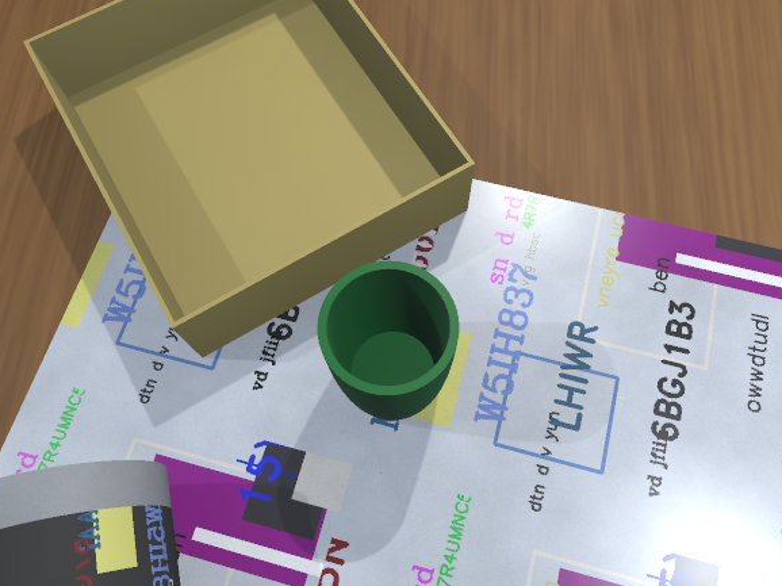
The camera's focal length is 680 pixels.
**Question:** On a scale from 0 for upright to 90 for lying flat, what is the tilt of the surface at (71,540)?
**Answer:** 63 degrees

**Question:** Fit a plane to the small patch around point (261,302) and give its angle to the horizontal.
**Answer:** 90 degrees

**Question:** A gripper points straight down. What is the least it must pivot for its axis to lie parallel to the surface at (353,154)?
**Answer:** 90 degrees

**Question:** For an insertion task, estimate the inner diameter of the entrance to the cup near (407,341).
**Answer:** 4 centimetres

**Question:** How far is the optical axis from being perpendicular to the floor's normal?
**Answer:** 68 degrees

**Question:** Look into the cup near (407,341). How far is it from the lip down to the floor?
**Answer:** 6 centimetres

